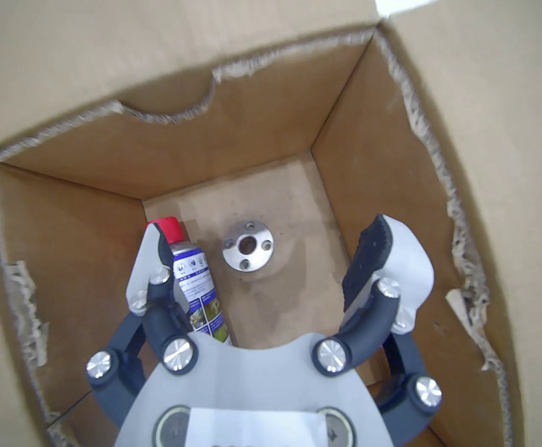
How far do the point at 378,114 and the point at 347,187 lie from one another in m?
0.08

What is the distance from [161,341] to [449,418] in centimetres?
20.0

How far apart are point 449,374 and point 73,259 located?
25.8 centimetres

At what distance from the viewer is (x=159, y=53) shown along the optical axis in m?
0.09

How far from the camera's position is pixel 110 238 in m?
0.17

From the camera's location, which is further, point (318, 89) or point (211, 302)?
point (211, 302)

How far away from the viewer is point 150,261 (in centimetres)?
9.1

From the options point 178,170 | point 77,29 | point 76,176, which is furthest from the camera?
point 178,170

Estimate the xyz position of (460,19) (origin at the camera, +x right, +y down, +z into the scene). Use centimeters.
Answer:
(9.7, -9.8, 8.3)

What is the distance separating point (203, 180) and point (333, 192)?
145 mm

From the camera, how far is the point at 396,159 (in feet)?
0.38

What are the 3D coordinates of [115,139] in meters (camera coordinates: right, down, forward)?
(-0.088, -0.046, 0.117)

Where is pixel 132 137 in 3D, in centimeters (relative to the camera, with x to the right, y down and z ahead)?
(-8.0, -4.8, 12.1)

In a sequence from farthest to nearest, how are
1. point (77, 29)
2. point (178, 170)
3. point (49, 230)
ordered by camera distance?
point (178, 170) → point (49, 230) → point (77, 29)

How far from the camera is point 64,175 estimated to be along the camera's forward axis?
0.14m

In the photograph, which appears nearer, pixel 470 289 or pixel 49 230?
pixel 470 289

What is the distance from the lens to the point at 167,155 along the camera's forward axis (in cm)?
15.2

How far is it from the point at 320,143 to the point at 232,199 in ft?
0.38

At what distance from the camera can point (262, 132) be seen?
0.520ft

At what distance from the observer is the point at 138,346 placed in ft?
0.25

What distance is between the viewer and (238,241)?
23.5 cm

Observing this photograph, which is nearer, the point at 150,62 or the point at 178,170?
the point at 150,62

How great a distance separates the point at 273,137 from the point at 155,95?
98 millimetres
